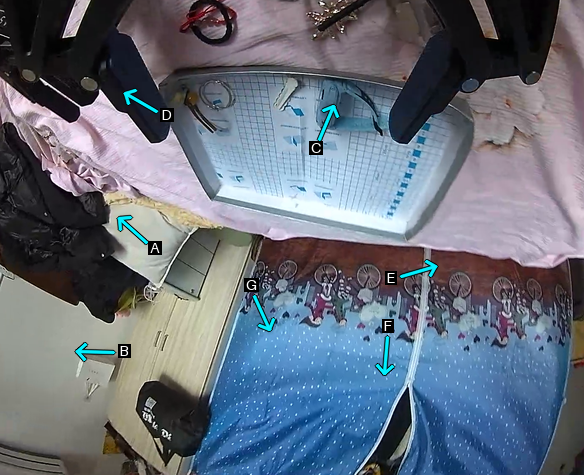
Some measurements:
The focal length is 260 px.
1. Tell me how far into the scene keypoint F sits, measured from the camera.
That's 77.2 cm.
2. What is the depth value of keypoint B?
101.6 cm.
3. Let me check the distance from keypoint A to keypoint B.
About 103.7 cm apart.
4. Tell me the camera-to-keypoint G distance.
Keypoint G sits about 99.9 cm away.
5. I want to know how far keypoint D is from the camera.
I'd estimate 6.2 cm.
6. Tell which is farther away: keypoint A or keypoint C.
Keypoint A is farther.
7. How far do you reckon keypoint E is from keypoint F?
Best guess: 43.9 cm.
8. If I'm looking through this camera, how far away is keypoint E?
It's roughly 88.3 cm from the lens.
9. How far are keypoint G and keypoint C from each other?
Estimated: 93.5 cm.
